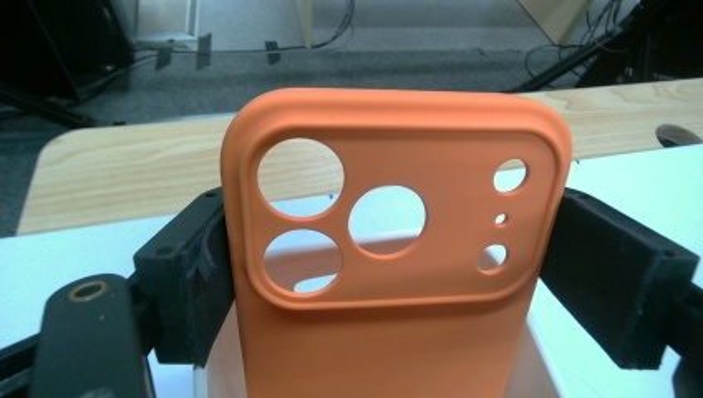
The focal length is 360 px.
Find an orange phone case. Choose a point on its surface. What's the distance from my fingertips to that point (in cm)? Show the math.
Where the fingertips would meet: pixel (383, 205), depth ≈ 11.2 cm
Orange phone case: pixel (407, 332), depth ≈ 8.9 cm
Ahead = object depth - fingertip depth = 8.9 - 11.2 = -2.3 cm
Right of the fingertips ≈ 0.4 cm
Down from the fingertips ≈ 3.1 cm
Distance = √(ahead² + right² + down²) = √((-2.3)² + 0.4² + 3.1²) = 3.9 cm
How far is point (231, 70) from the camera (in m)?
1.322
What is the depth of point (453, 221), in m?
0.079
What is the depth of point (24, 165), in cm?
97.7
